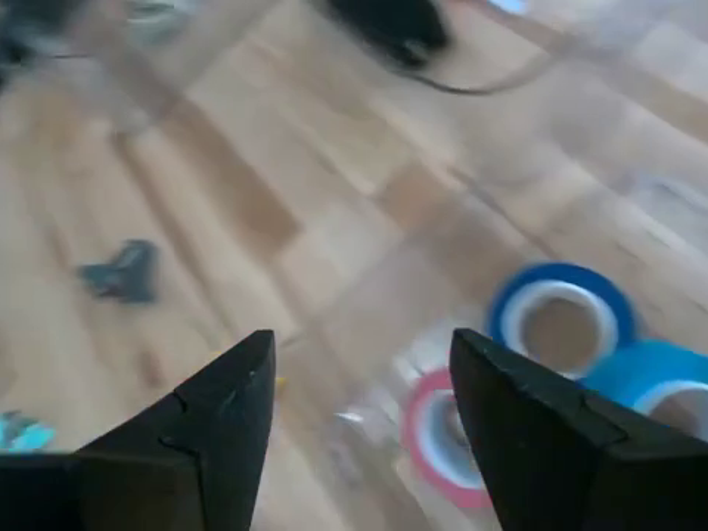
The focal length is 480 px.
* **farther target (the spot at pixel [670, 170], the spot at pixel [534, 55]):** the spot at pixel [534, 55]
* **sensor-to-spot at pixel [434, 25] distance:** 29.2cm
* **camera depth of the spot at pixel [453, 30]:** 31.5cm
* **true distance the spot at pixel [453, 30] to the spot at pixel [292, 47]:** 12.5cm
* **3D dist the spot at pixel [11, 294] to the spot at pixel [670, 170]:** 51.0cm
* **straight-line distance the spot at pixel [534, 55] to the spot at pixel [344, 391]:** 22.6cm
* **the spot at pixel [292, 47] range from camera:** 36.8cm
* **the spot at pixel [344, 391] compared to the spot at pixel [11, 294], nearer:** the spot at pixel [344, 391]
